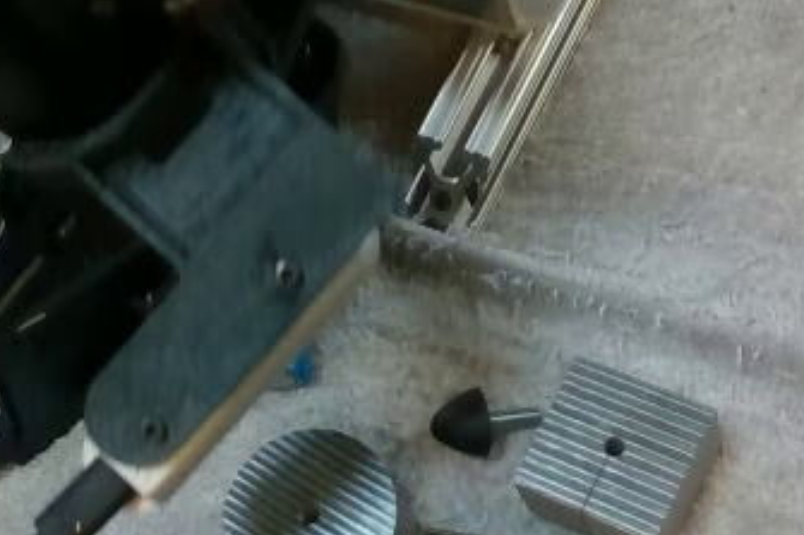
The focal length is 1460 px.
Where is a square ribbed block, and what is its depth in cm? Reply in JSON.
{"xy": [613, 469], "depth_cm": 37.3}
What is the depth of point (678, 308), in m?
0.414
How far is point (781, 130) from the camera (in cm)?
42.5
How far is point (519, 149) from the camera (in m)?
0.444
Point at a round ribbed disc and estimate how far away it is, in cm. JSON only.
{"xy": [310, 521], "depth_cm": 39.1}
